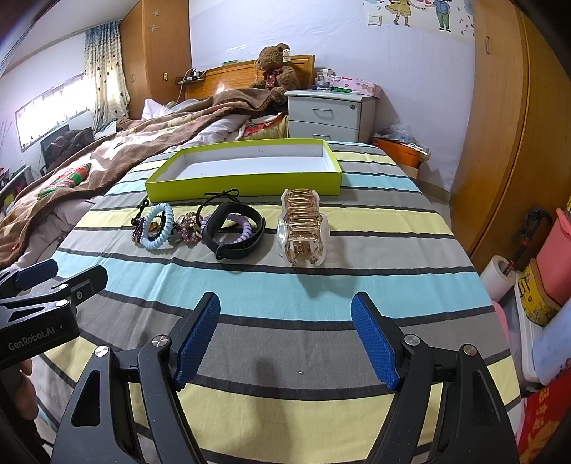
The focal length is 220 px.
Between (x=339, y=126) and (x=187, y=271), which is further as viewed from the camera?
(x=339, y=126)

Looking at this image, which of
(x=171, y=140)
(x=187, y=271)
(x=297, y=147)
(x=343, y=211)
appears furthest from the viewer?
(x=171, y=140)

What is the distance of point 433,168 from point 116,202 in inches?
62.44

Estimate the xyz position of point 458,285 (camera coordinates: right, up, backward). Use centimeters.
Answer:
(16.9, -4.4, -16.0)

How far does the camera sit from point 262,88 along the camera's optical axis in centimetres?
113.0

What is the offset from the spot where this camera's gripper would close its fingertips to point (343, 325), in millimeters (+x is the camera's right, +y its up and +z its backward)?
(42, -25, -18)

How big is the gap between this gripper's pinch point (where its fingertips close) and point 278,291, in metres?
0.043

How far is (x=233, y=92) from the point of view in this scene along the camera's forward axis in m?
1.053

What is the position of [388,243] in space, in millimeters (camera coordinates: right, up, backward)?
(107, -3, -209)

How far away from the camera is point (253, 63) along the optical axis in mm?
1290

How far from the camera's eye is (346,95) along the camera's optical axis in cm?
84.2

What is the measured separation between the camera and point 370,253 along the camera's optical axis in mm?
199

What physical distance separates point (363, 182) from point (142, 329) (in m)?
0.328

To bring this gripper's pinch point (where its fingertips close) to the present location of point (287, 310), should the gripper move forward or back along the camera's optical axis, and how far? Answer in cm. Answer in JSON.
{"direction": "forward", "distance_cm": 2.9}

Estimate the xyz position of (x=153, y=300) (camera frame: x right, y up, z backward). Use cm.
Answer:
(-11.3, -5.3, -16.3)

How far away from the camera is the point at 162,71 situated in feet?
4.735

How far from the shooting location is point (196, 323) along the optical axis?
8.5 centimetres

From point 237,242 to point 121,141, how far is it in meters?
1.566

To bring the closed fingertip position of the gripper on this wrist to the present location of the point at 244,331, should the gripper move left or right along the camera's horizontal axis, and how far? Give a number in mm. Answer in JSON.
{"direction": "left", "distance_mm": 29}

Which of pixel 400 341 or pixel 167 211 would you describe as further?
pixel 167 211

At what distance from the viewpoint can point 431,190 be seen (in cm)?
122.4

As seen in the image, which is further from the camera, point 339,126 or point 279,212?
point 339,126

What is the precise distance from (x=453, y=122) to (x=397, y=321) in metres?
1.449

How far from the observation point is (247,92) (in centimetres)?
107.3

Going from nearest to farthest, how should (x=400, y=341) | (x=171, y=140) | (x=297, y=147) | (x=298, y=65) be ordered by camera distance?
(x=400, y=341) < (x=297, y=147) < (x=171, y=140) < (x=298, y=65)

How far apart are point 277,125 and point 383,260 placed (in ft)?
3.525

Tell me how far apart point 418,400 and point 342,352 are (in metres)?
0.093
